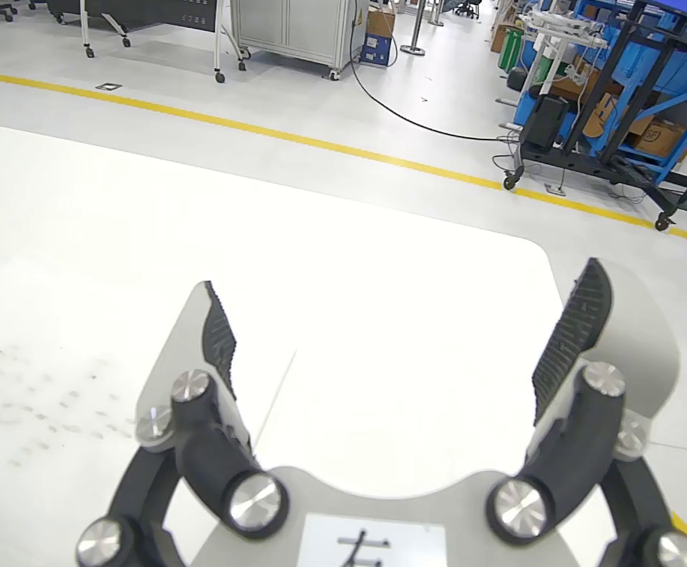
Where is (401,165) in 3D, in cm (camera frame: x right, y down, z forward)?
(33.6, -68.2, 198.5)

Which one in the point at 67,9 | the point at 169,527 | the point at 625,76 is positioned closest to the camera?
the point at 169,527

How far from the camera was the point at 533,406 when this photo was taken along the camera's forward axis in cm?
31.8

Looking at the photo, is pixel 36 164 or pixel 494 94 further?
pixel 494 94

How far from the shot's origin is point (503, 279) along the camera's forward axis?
0.43 meters

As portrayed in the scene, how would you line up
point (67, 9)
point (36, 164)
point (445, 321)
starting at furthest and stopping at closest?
point (67, 9), point (36, 164), point (445, 321)

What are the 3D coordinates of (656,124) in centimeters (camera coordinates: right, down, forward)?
(210.6, -106.1, 209.1)

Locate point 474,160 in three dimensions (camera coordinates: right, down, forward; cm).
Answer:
(82.9, -77.5, 213.7)

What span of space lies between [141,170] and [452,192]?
1659mm

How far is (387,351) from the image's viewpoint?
1.121ft

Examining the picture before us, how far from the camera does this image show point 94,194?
44.3 cm

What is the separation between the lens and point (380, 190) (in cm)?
178.7

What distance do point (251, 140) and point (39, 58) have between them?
1998mm

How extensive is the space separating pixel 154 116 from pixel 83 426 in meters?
2.26

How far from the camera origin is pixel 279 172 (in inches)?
70.32

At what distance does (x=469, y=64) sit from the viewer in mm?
3826

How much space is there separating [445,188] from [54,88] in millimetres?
2502

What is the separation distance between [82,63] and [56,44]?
1.867 ft

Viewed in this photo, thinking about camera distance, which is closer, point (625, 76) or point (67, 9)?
point (625, 76)

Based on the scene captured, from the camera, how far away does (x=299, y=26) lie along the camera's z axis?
2753 millimetres

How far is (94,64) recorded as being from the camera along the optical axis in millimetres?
2491

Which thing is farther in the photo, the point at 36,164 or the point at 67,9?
the point at 67,9

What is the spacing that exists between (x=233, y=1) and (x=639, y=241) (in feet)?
11.05
